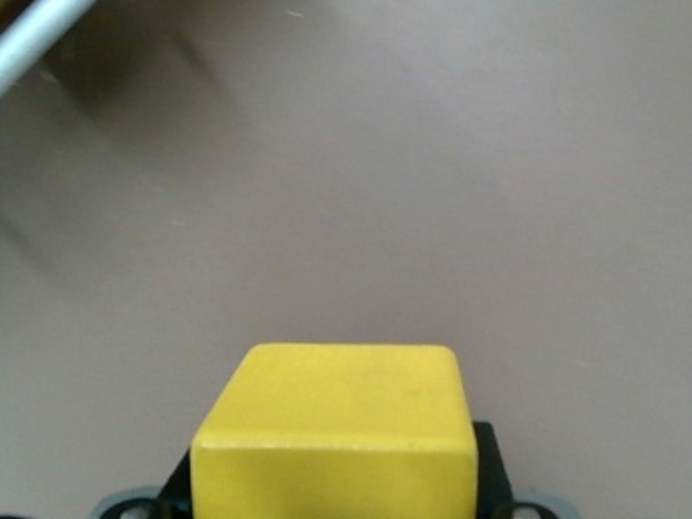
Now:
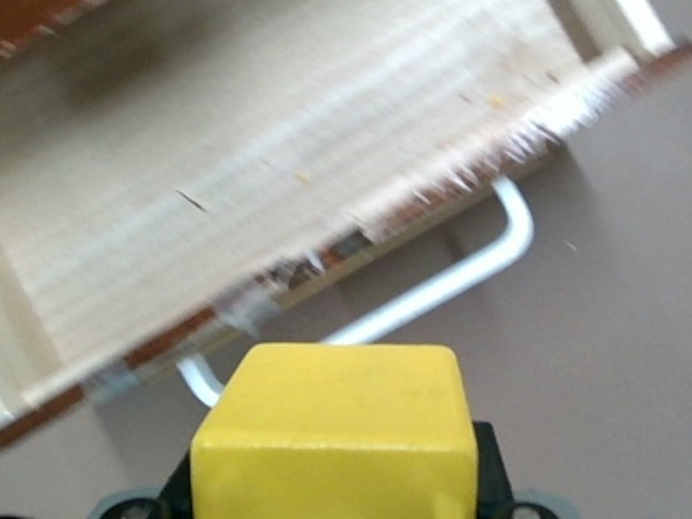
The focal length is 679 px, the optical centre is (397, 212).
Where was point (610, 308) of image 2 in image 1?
[351, 68]
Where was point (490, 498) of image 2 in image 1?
on the gripper
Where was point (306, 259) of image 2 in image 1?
out of view
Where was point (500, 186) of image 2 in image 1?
out of view
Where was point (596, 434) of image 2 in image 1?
[364, 195]
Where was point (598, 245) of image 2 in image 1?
[326, 8]
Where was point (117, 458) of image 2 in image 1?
out of view
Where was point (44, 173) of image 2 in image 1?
out of view
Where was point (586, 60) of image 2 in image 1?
out of view
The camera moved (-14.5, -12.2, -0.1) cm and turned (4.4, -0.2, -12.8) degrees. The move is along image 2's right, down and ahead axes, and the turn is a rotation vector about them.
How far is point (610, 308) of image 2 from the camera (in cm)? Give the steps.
Match in image 1: (351, 68)
Lens distortion: small
Without the rotation = (351, 68) rotated by (-4.4, 0.2, 12.8) degrees = (381, 115)
Disparity in x = 381 - 610 = -229 px
Pixels from centre = 381 - 397 = -16 px
Depth = (focal length · move right - pixels from centre · move ahead) / disparity = (679 · (-14.5) - (-16) · (-0.1)) / (-229) = (-9845.5 - 1.6) / (-229) = -9847.1 / (-229) = 43.0 cm
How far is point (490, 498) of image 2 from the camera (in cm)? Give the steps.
Match in image 1: it moves with the camera, so can't triangulate
Depth by eye ≈ 12.2 cm
